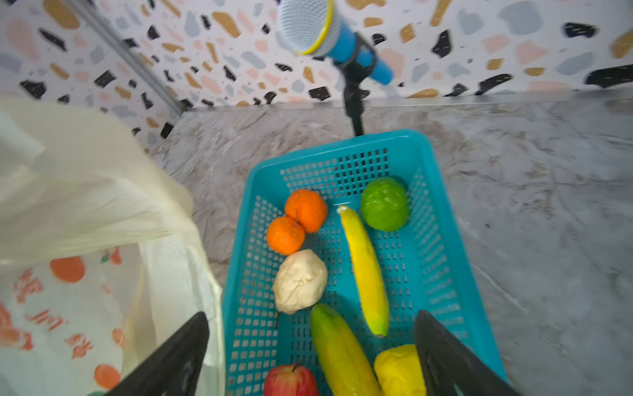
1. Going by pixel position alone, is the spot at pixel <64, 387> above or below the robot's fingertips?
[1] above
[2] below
[2] below
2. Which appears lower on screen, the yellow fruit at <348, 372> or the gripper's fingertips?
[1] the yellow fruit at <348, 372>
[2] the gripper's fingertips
[1] the yellow fruit at <348, 372>
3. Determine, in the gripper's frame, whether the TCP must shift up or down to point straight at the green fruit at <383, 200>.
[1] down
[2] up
[1] down
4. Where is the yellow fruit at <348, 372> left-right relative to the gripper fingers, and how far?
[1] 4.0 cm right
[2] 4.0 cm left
[1] 4.0 cm right
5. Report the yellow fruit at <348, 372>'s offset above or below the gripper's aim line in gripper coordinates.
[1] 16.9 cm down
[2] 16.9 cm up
[1] 16.9 cm down
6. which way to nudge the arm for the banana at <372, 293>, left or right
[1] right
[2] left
[1] right
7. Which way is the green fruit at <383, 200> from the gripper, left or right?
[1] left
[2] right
[2] right
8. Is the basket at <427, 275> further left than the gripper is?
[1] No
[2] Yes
[1] No
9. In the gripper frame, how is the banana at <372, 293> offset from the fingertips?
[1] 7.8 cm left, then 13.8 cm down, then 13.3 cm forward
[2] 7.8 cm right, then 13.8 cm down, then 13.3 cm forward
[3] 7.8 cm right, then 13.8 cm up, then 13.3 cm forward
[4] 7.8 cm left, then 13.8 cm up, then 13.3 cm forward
[2] 7.8 cm right, then 13.8 cm down, then 13.3 cm forward
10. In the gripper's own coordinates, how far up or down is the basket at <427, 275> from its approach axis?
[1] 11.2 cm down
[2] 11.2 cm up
[1] 11.2 cm down
